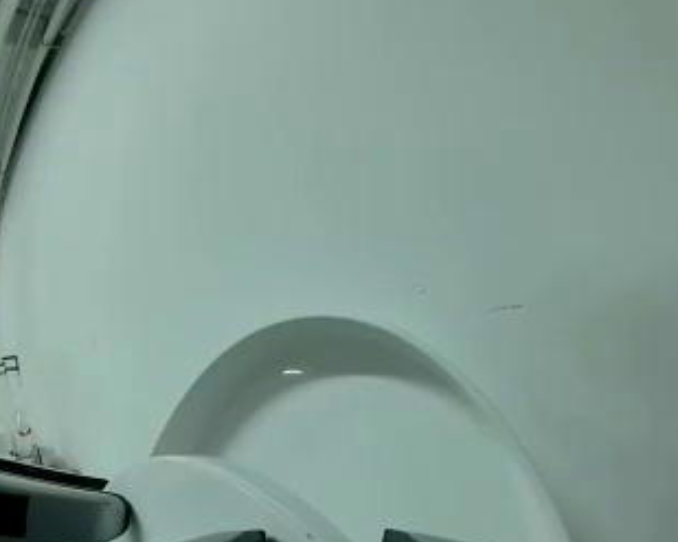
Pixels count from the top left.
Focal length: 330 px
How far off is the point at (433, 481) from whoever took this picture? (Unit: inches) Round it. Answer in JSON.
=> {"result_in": 7}
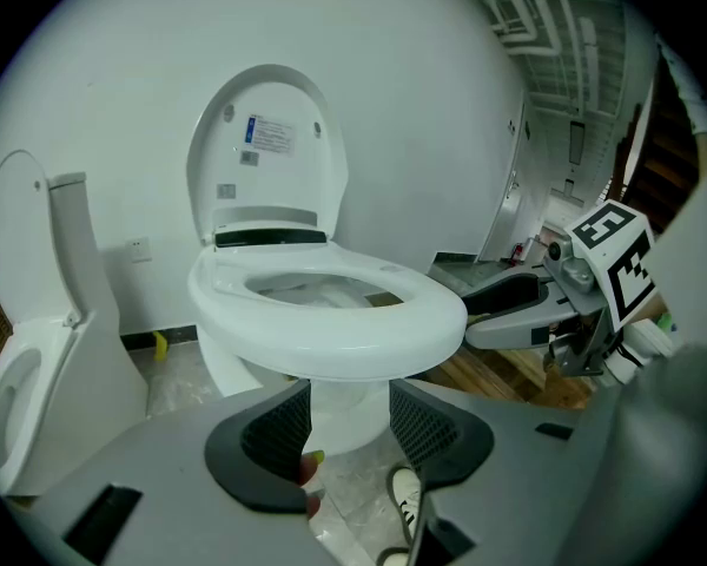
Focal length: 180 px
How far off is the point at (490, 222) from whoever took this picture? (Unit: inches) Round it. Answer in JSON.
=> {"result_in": 60}
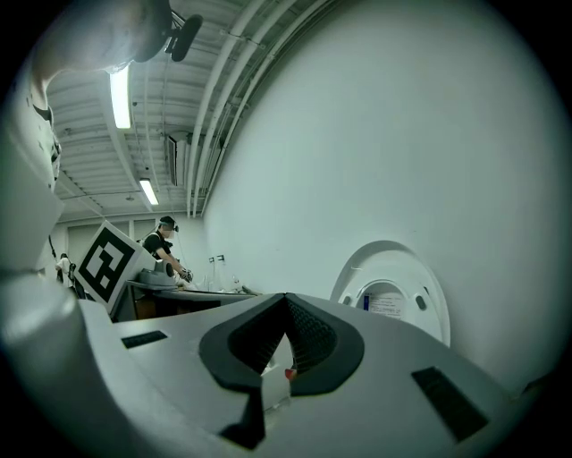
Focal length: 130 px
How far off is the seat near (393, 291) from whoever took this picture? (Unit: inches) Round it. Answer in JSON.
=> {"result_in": 13}
